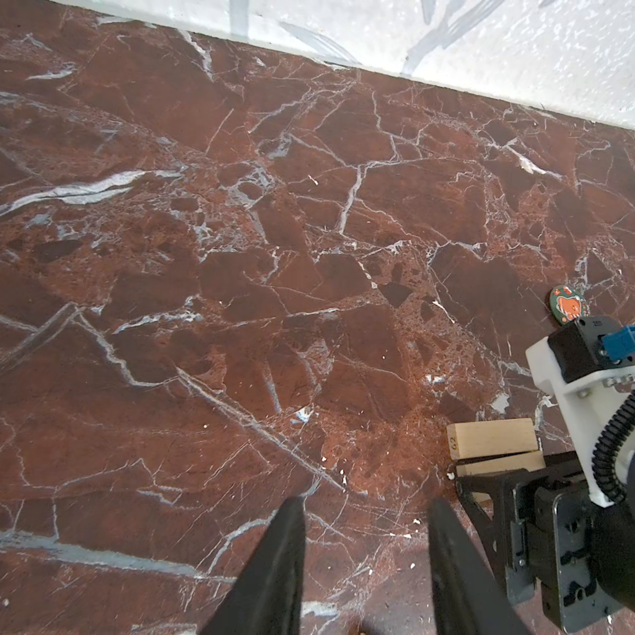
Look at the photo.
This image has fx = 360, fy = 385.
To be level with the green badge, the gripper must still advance 28.2 cm.
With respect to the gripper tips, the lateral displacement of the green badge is 21.0 cm right.
